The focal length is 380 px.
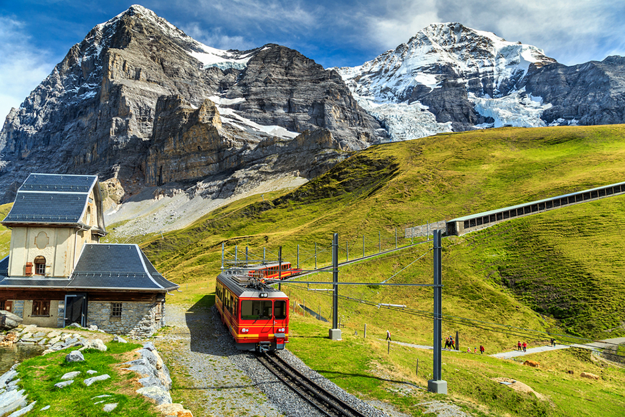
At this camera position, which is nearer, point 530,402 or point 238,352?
point 530,402

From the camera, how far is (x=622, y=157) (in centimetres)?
7381

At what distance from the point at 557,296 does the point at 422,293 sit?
12.9 m

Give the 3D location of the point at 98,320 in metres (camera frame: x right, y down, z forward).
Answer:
(-15.00, 7.86, 26.64)

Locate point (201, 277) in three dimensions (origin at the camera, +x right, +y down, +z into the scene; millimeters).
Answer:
(-19622, 12257, 67500)

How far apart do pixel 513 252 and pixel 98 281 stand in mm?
44376

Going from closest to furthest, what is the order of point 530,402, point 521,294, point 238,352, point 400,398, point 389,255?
point 400,398 < point 530,402 < point 238,352 < point 521,294 < point 389,255

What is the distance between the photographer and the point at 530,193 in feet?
211

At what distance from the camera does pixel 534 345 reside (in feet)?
108

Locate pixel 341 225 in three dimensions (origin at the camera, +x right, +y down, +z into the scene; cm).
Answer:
(553, 331, 7288)

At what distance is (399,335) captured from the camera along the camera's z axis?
114 feet

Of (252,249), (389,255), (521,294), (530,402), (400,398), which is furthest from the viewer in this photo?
(252,249)

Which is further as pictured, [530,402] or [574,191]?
[574,191]

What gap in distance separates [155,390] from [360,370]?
35.6 feet

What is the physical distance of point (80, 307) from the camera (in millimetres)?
26188

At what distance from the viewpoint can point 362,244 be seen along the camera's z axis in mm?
63000

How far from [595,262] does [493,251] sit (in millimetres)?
11135

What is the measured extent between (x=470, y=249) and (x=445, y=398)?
36345 mm

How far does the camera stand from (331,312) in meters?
39.9

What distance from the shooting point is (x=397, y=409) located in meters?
15.3

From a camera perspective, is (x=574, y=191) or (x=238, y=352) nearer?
(x=238, y=352)

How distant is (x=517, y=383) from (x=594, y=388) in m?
6.71

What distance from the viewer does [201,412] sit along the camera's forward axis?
14086mm
